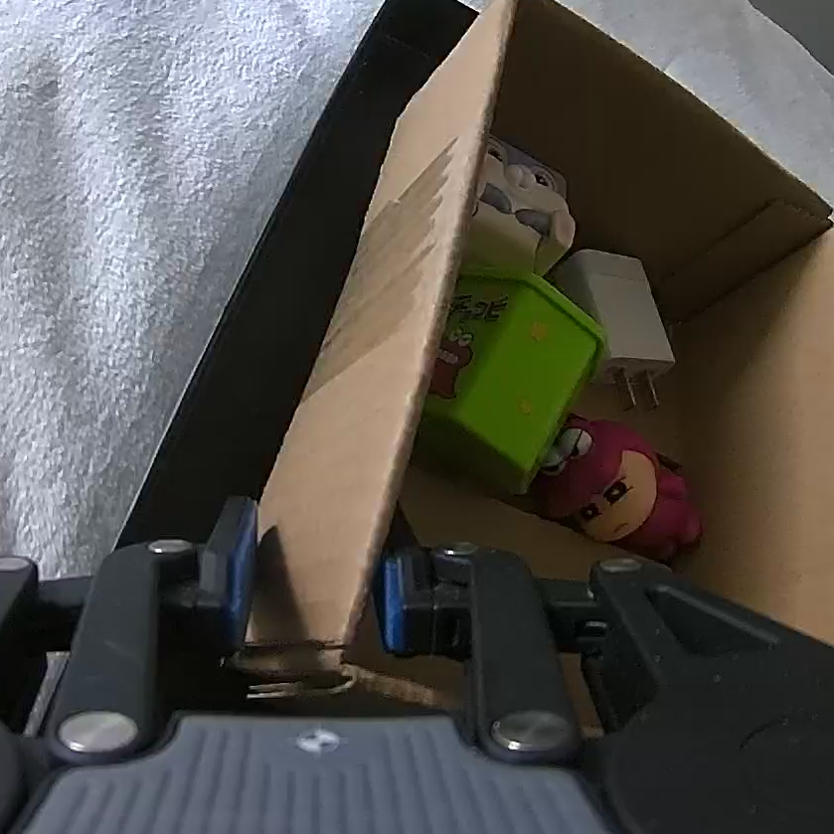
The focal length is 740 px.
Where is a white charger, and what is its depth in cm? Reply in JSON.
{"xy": [624, 316], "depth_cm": 25.6}
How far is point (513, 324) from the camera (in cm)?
19.9
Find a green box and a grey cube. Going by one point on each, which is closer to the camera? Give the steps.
Green box: pixel (510, 381), depth ≈ 19.5 cm
Grey cube: pixel (525, 197), depth ≈ 23.3 cm
Comparison: 19.5 < 23.3
Answer: green box
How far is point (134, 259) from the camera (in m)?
0.233
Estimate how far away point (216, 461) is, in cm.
19.8
